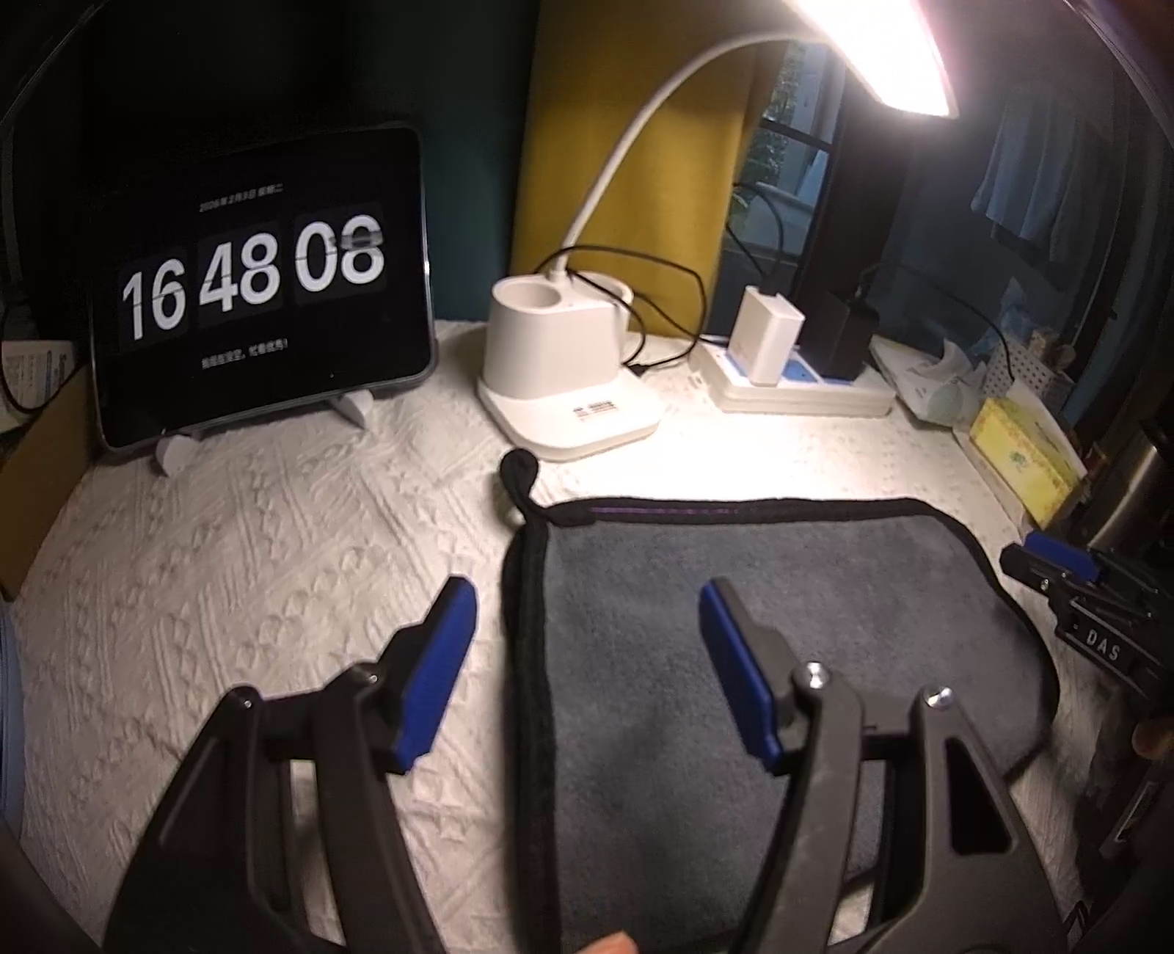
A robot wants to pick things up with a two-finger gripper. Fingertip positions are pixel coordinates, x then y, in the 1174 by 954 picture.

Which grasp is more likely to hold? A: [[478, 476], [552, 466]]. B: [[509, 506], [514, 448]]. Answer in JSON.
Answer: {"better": "A", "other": "finger_hits_object"}

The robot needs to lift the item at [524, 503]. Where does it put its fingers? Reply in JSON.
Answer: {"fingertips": [[469, 491], [571, 482]]}

